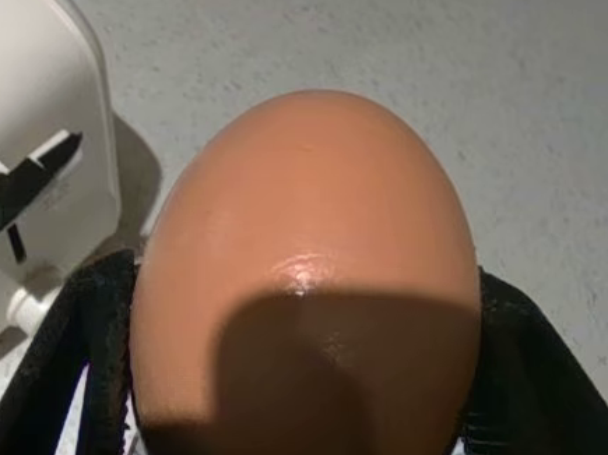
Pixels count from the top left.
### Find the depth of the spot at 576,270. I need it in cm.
approx. 46.8 cm

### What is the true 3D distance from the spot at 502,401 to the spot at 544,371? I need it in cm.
approx. 0.6 cm

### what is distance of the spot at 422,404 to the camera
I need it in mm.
approx. 107 mm

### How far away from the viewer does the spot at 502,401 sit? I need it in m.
approx. 0.102 m

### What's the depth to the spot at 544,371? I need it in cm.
approx. 10.3 cm

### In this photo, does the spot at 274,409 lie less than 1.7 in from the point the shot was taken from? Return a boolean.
false

